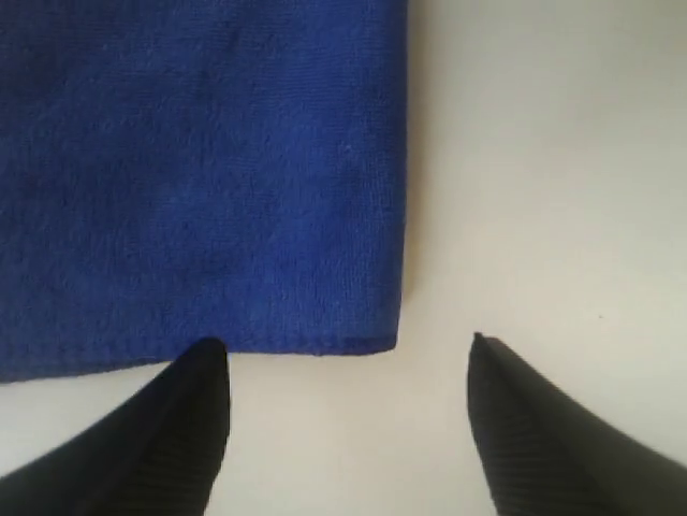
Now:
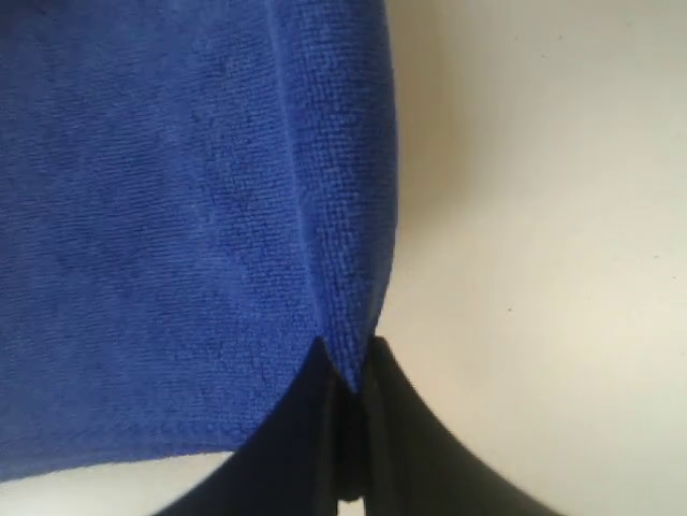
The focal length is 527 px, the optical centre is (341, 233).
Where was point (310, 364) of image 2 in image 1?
on the gripper
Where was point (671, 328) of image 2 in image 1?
out of view
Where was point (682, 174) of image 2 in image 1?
out of view
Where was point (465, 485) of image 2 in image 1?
on the gripper
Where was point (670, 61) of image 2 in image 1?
out of view
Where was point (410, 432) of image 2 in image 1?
on the gripper
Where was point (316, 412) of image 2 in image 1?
on the gripper
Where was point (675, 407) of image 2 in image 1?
out of view
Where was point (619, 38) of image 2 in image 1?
out of view
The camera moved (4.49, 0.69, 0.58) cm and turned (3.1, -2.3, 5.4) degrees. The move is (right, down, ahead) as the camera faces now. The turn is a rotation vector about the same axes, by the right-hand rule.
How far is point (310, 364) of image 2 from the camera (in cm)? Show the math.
In image 1: it moves with the camera, so can't triangulate
Estimated depth: about 10.0 cm
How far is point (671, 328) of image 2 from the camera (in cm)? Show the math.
In image 1: out of view, so can't triangulate
Estimated depth: about 19.2 cm
